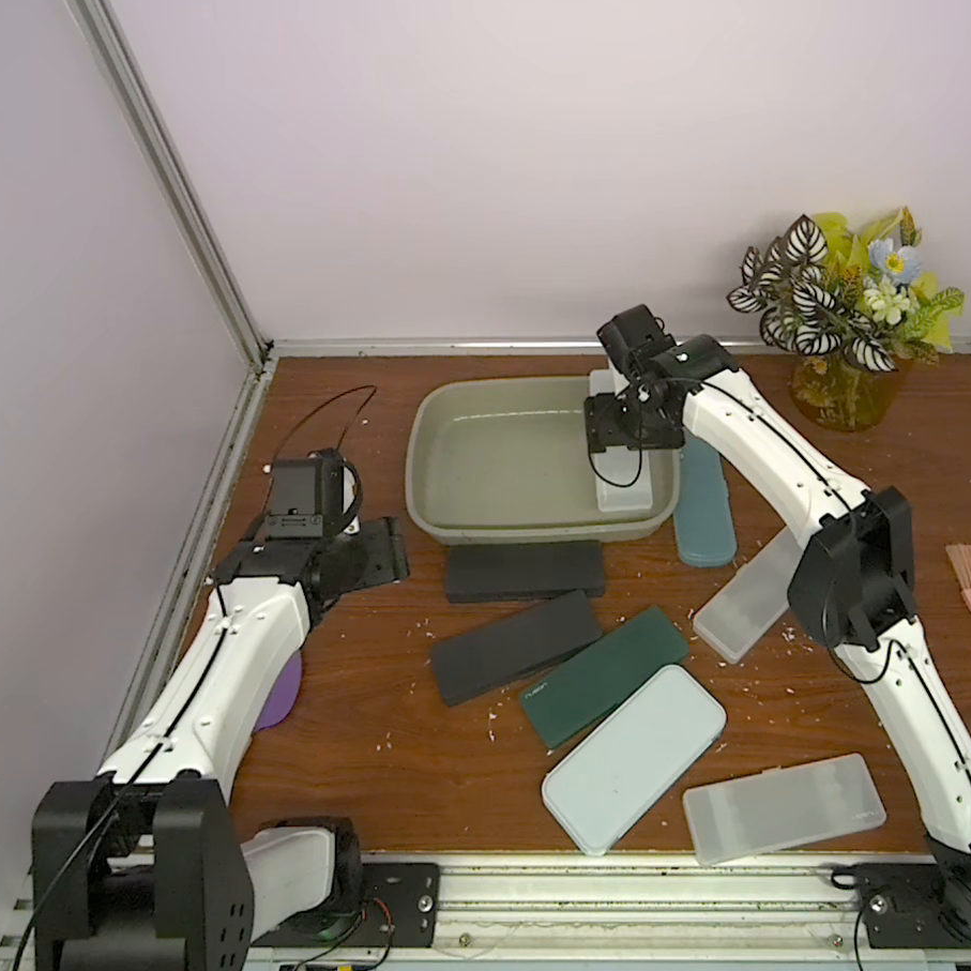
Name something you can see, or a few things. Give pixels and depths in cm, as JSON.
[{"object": "dark grey flat pencil case", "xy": [514, 571], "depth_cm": 98.7}, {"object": "flower plant in glass vase", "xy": [854, 317], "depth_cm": 92.1}, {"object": "translucent white pencil case front", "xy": [795, 803], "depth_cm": 79.9}, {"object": "dark green pencil case", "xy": [603, 673], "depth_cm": 88.4}]
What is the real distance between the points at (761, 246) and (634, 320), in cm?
28.1
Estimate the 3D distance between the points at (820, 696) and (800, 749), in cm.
7.1
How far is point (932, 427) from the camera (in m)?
1.134
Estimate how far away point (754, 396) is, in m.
0.716
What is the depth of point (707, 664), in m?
0.903
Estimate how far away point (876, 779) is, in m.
0.801
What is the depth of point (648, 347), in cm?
80.0
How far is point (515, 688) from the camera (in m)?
0.895
